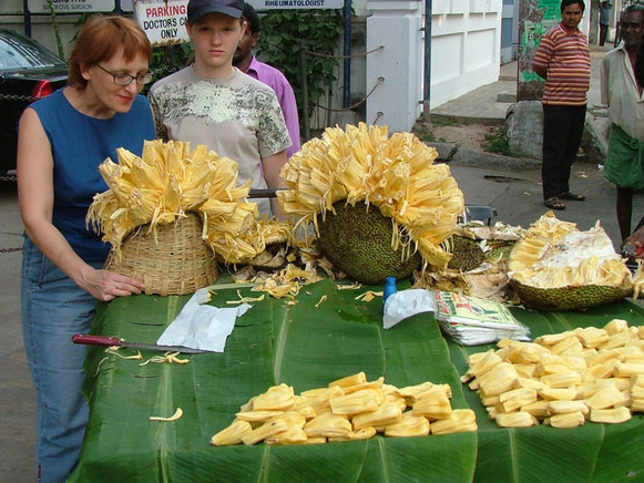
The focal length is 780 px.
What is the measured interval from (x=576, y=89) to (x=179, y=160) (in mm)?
5830

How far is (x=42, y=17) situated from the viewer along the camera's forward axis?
1126 cm

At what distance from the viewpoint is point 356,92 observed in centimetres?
1015

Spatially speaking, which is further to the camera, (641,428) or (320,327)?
(320,327)

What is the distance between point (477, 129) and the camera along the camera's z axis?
10.4 m

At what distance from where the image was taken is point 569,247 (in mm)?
2528

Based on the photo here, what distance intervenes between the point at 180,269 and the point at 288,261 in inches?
17.1

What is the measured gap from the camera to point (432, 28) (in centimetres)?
1089

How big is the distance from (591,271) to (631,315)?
18cm

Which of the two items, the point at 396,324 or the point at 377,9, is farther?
the point at 377,9

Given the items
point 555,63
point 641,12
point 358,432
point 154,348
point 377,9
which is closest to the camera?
point 358,432

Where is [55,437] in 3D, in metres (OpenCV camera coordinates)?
(-0.89, 0.65, 2.62)

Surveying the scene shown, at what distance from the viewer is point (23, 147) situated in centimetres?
240

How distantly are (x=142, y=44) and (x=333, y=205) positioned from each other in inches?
31.2

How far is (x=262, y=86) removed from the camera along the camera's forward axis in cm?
317

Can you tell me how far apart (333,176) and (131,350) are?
2.71 ft

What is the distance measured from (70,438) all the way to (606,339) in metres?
1.75

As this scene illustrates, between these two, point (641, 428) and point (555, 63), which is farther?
point (555, 63)

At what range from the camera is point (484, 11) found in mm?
14211

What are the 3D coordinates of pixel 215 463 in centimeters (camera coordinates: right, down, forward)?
(-23, 49, 173)

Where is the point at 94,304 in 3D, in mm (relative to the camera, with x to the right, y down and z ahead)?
(-775, 213, 2669)

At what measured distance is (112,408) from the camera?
1.88 metres

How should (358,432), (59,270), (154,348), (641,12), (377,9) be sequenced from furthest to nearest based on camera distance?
(377,9) → (641,12) → (59,270) → (154,348) → (358,432)
